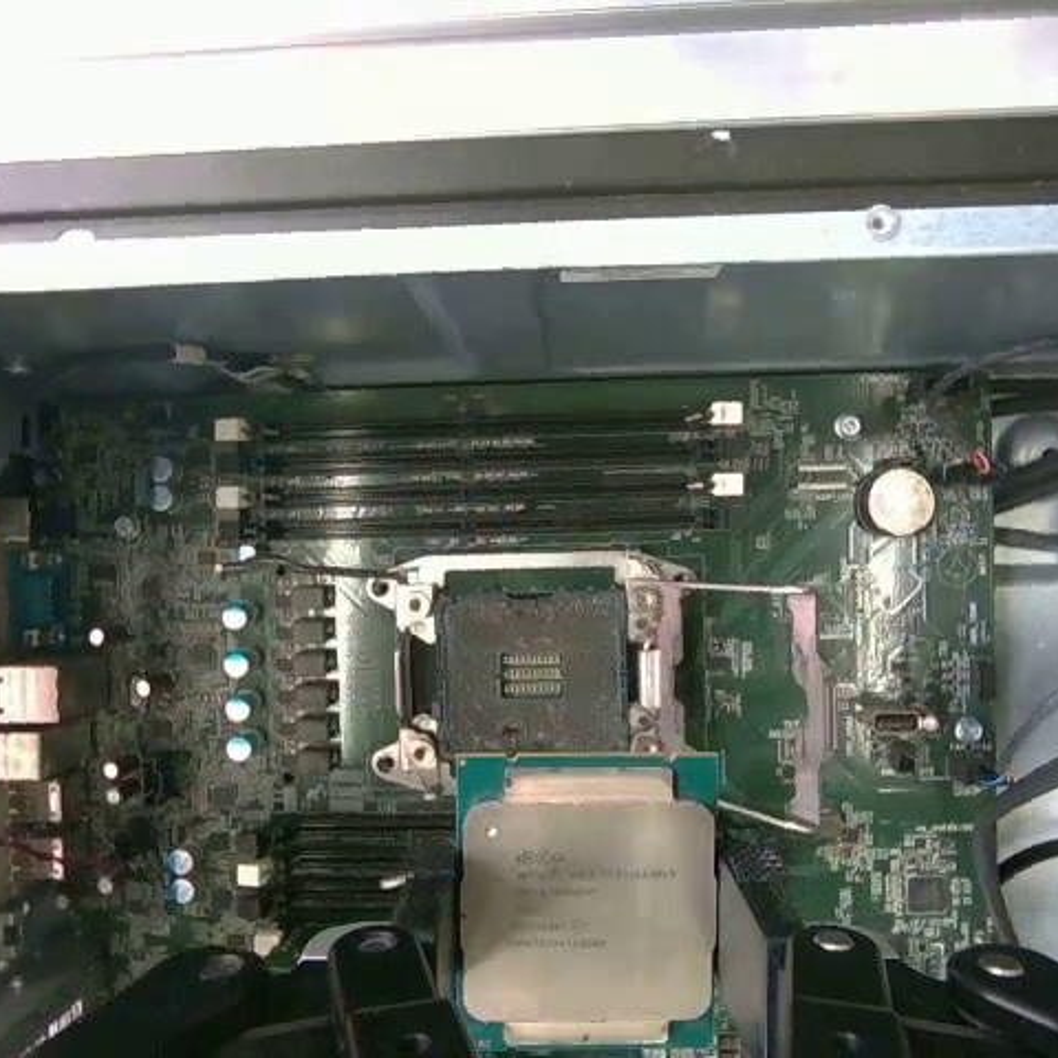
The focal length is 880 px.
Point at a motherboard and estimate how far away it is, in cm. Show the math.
Pixel: (144, 640)
Edge pixels: (101, 684), (989, 672)
Apparent size = √((989 − 101)² + (684 − 672)²) = 888 px
Actual size ≈ 28.3 cm
Distance = focal length × actual size ÷ apparent size = 880 × 28.3 ÷ 888 = 28.0 cm
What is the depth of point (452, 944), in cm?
14.4
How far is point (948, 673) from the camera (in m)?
0.273
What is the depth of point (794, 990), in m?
0.101
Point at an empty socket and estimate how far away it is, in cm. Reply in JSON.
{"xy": [534, 673], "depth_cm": 27.6}
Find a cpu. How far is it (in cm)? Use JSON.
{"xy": [587, 904], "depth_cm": 15.1}
